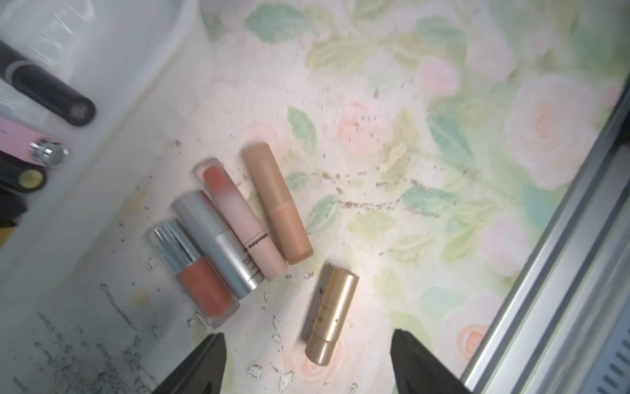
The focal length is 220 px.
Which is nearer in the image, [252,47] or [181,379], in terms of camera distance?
[181,379]

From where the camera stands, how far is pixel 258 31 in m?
0.167

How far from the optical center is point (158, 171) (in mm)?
161

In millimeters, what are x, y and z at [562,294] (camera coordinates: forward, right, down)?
(186, 216, 66)

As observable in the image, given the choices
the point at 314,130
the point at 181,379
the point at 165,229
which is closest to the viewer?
the point at 181,379

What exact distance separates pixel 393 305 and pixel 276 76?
19.0cm

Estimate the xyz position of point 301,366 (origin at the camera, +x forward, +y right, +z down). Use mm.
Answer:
(168, -5, 111)

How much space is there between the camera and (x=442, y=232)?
0.583ft

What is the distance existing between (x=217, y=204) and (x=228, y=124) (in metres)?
0.058

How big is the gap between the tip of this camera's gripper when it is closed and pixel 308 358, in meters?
0.078

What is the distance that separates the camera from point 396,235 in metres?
0.175

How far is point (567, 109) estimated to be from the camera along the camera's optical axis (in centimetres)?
18.7

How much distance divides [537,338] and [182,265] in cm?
28.8

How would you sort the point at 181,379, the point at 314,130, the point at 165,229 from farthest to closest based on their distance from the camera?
the point at 314,130, the point at 165,229, the point at 181,379

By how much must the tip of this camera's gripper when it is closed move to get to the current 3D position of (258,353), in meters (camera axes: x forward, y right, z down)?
(0.071, -0.037, 0.050)

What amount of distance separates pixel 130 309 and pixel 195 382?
0.132m

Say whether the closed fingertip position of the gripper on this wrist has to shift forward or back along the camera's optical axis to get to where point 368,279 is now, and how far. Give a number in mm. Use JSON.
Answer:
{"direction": "forward", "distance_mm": 78}

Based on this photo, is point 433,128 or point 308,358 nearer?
point 308,358

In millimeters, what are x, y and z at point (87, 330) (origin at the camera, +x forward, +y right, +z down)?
(157, -158, 80)

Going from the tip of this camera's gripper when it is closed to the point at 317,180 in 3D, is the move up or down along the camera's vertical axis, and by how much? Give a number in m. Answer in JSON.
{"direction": "up", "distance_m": 0.072}

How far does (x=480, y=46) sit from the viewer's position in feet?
0.597

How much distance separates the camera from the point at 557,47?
187 millimetres

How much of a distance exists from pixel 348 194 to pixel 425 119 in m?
0.085

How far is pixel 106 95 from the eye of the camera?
15.7cm

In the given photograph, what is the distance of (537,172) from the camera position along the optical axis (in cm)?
18.5

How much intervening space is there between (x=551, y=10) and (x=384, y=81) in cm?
15.7

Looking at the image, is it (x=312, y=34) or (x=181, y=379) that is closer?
(x=181, y=379)
